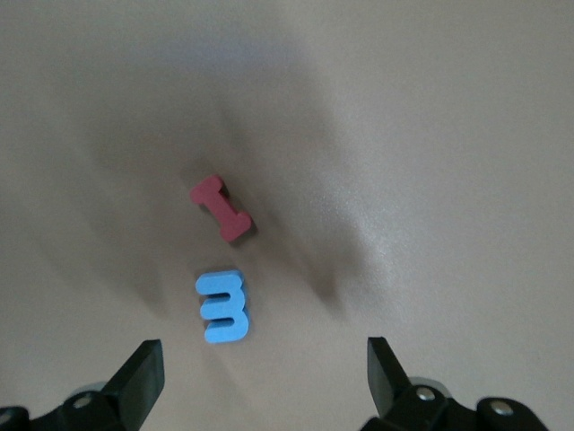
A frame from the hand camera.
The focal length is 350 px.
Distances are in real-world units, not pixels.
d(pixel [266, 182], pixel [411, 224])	0.08 metres.
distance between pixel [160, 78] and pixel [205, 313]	0.12 metres.
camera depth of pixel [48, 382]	0.19 metres.
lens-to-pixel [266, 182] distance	0.18 metres.
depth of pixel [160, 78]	0.17 metres.
